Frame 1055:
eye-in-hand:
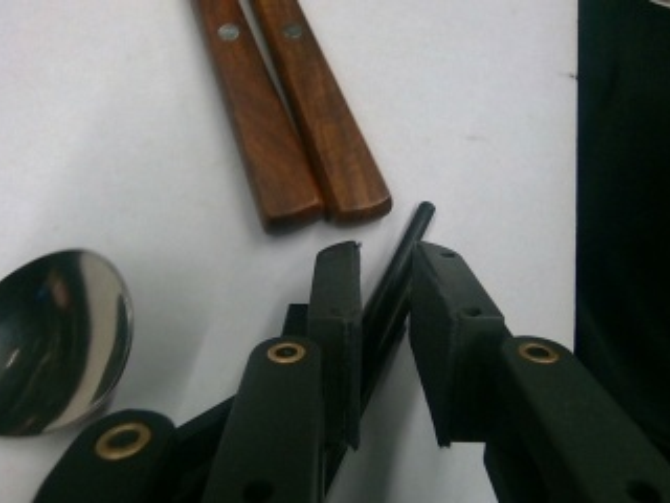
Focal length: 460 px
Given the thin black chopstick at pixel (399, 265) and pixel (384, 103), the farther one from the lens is pixel (384, 103).
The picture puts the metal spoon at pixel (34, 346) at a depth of 101 mm.
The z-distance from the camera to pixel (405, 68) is 143 mm.
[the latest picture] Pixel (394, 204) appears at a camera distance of 124 mm.
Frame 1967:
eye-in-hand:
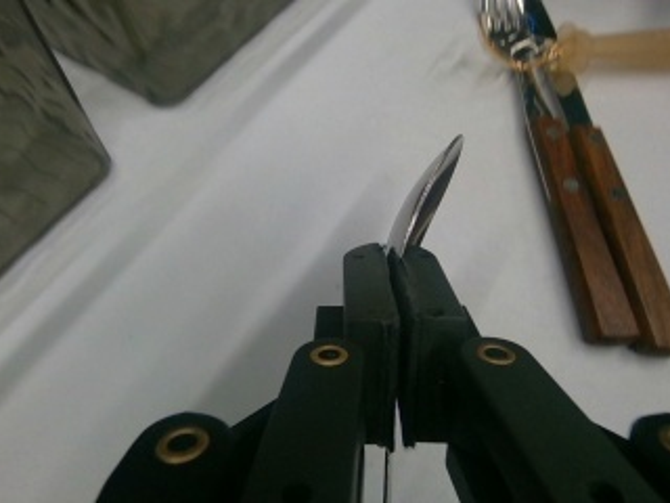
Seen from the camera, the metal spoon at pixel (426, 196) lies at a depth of 110 mm.
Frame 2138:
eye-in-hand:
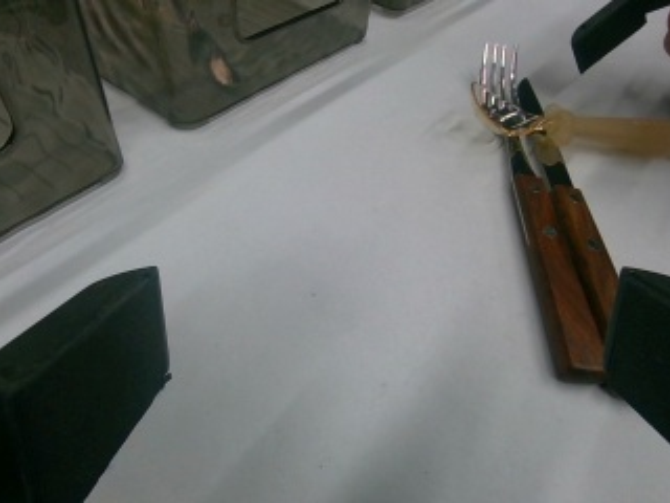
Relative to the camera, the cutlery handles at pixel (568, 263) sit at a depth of 171 mm.
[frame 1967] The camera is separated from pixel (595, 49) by 208 mm.
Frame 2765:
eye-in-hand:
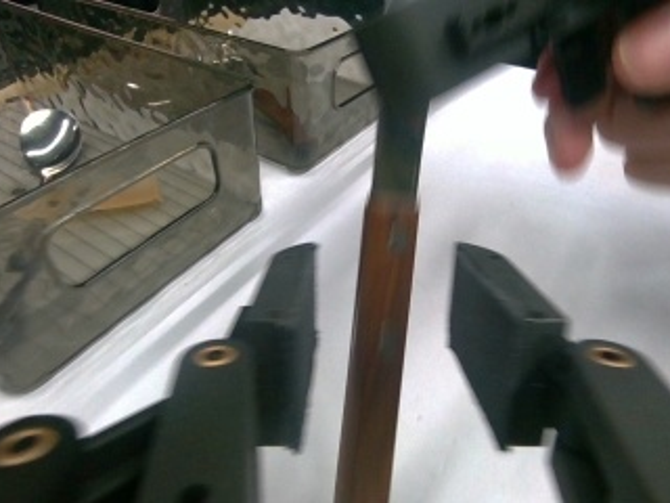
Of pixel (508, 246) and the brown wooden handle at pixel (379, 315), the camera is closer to the brown wooden handle at pixel (379, 315).
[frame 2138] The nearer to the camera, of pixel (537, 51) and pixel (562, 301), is pixel (562, 301).
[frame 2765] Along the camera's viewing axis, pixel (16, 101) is 355 mm out.
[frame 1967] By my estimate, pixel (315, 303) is 155 mm from the camera.
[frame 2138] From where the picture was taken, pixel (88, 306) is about 70 mm away.
